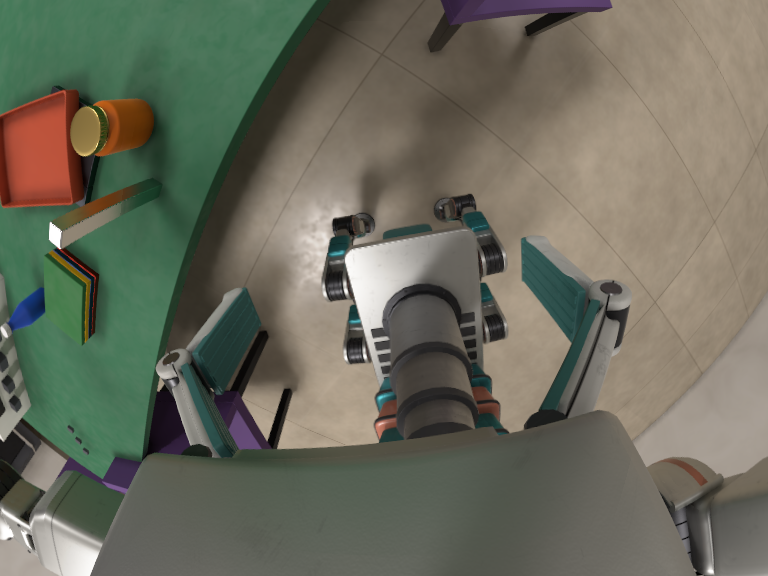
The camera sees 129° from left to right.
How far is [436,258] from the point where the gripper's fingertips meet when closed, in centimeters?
60.0

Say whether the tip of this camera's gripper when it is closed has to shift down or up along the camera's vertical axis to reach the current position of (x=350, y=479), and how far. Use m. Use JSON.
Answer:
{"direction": "down", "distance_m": 0.033}

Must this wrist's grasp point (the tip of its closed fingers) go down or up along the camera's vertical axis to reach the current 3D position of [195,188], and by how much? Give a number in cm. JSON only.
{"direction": "up", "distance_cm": 14.9}

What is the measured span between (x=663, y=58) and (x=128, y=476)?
8.689 ft

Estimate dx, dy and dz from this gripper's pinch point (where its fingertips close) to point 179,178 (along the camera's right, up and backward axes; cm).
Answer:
(-31.4, 16.6, -26.8)

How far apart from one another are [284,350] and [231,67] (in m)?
1.389

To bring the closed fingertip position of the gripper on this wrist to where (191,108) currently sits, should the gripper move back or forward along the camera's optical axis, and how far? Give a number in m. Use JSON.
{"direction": "forward", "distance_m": 0.219}

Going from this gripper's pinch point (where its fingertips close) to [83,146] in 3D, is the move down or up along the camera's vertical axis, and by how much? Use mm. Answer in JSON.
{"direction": "up", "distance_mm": 183}

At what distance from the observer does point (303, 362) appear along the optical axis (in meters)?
1.620

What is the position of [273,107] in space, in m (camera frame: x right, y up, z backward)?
(-0.402, 0.657, -1.076)

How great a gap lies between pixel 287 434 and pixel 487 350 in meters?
1.290

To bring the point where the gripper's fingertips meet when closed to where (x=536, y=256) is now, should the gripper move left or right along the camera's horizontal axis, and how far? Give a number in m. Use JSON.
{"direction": "right", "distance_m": 0.069}

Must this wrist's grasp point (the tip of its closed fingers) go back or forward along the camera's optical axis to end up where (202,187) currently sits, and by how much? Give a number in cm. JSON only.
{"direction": "forward", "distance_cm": 27.6}

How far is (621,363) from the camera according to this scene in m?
1.654

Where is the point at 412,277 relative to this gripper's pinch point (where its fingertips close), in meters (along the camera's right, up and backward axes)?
(0.066, 0.021, -0.607)

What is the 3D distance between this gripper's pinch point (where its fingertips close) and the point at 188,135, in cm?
43.4

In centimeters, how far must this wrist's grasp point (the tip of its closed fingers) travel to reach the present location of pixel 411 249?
58.4

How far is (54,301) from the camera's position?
0.484 m

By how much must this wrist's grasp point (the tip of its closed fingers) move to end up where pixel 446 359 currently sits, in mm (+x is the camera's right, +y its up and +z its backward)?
(112, -130, -419)

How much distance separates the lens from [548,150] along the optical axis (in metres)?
1.137
